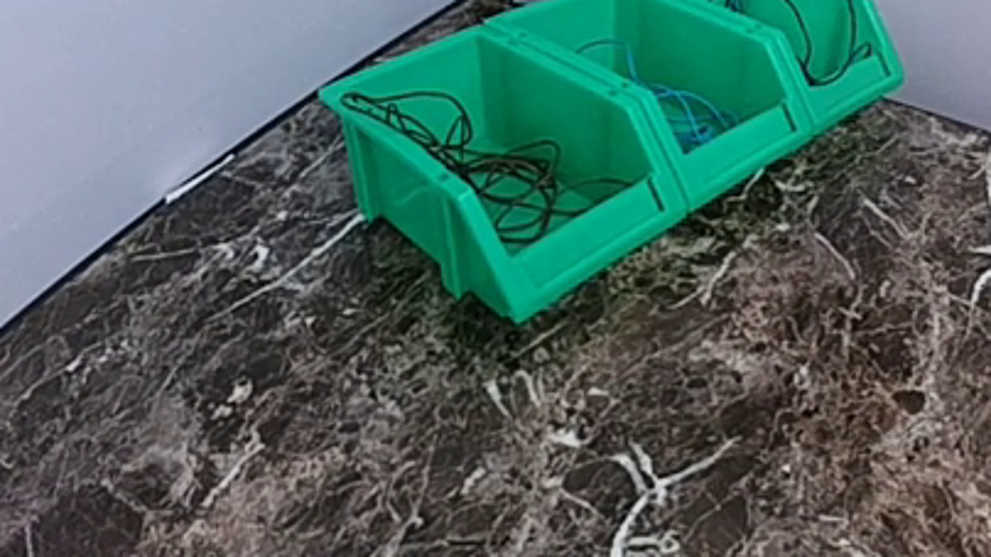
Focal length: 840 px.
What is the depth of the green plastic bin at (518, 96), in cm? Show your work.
Actual size: about 16.2 cm
Edge pixels: (386, 220), (644, 107)
Size in pixels = sqrt((644 - 386)^2 + (220 - 107)^2) = 282 px
Distance from the camera = focal length * actual size / size in pixels = 840 * 16.2 / 282 = 48.3 cm
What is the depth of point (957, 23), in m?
0.592
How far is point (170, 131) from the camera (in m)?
0.547
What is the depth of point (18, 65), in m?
0.425
